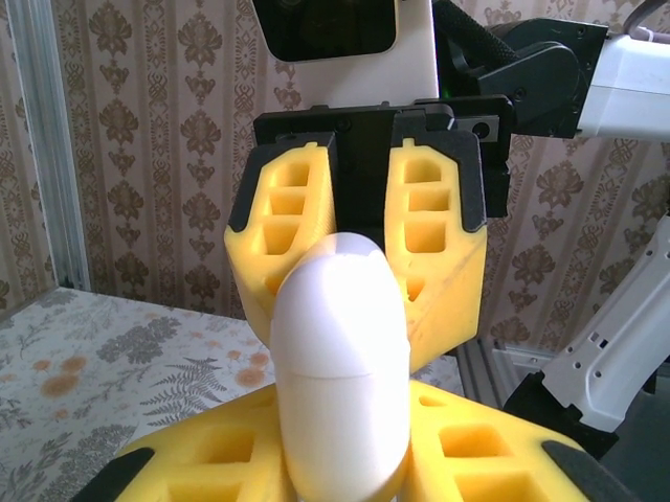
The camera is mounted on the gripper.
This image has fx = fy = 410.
Distance from the case near (340, 355) to pixel (171, 429), in cm? Format: JSON
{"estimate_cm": 3.7}
Is the case near (340, 355) less than 4 centimeters from the camera? Format: JSON
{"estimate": false}
Pixel (325, 203) closer than 30 centimeters to the lens? Format: JSON
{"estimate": true}
distance from camera to pixel (576, 47), in cm? Format: JSON
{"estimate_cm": 20.8}
At what distance from the camera does pixel (499, 259) appear, in cm? Format: JSON
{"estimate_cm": 67.1}
Let me check the distance from pixel (325, 203) to pixel (576, 47). Use cm. Format: JSON
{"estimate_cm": 18.1}
